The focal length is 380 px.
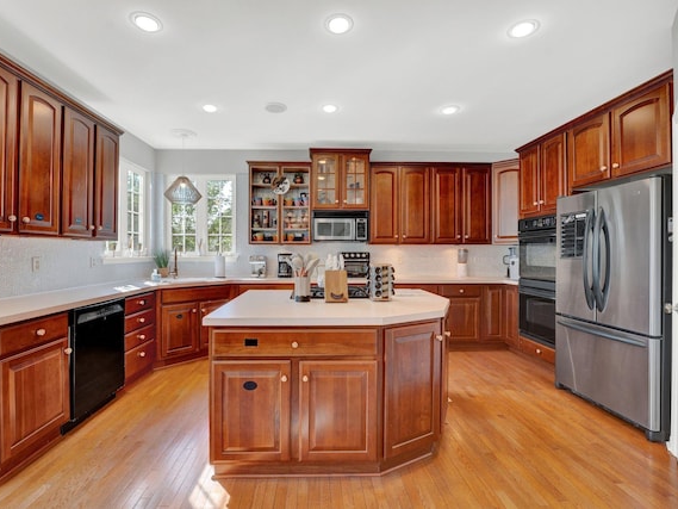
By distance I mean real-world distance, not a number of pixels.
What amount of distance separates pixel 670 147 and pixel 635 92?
596 millimetres

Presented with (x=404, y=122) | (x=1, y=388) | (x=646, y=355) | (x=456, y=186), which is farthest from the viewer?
(x=456, y=186)

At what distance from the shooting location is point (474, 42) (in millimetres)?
2479

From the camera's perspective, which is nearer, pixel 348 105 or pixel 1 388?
pixel 1 388

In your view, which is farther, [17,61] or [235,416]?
[17,61]

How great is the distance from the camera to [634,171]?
2975 mm

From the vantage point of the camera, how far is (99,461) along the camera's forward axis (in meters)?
2.18

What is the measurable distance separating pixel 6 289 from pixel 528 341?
15.9 feet

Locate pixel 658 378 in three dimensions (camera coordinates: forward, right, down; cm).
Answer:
(260, 213, 83)

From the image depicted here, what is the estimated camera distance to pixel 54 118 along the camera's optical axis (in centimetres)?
260

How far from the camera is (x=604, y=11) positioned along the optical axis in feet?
7.14

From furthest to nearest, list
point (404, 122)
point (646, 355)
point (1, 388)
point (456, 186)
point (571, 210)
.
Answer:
point (456, 186) → point (404, 122) → point (571, 210) → point (646, 355) → point (1, 388)

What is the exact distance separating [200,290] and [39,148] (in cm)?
215

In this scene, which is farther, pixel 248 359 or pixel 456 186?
pixel 456 186

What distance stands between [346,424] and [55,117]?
2.85 metres

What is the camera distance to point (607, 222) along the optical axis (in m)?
2.91

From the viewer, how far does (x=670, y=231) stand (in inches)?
102

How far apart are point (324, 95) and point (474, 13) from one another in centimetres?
147

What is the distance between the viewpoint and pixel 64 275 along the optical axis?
3.22 m

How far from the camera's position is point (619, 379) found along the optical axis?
9.33 feet

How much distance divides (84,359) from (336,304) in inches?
73.5

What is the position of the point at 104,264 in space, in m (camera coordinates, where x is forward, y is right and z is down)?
(3.82, -2.43, 0.10)

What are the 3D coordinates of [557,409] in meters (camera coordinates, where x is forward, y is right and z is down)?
(3.08, 1.74, 1.23)
